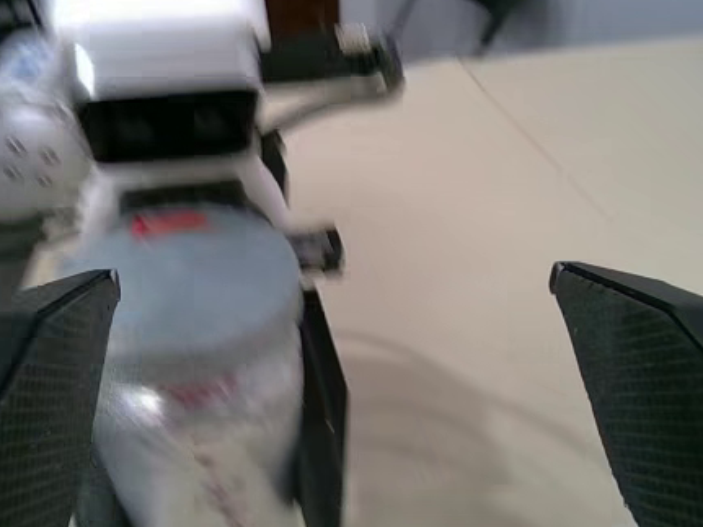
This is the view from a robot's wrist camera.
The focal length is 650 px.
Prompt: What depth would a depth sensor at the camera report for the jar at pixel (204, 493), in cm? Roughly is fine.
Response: 12 cm

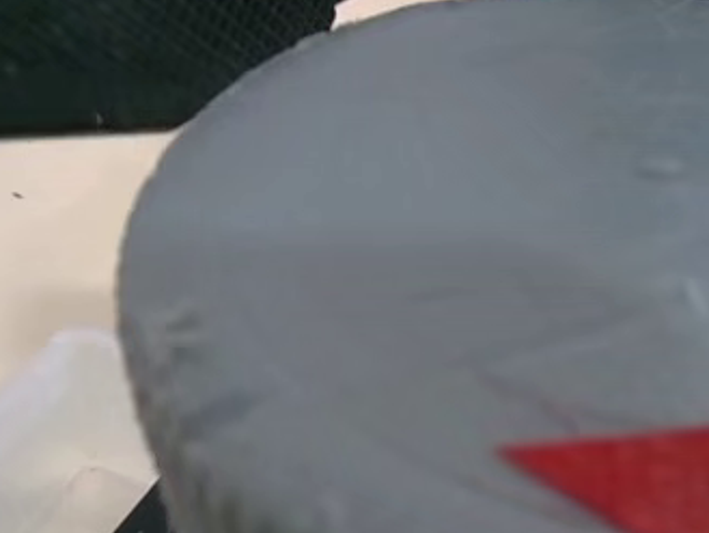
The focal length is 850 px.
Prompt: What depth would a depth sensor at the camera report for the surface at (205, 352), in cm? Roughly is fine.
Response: 5 cm

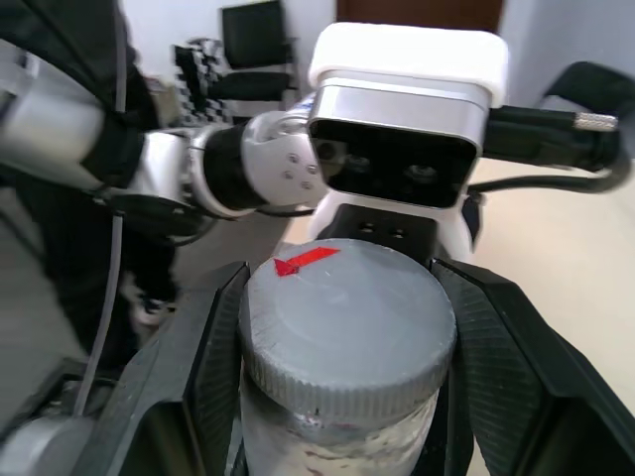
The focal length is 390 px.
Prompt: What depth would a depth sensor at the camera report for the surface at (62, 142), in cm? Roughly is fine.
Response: 25 cm

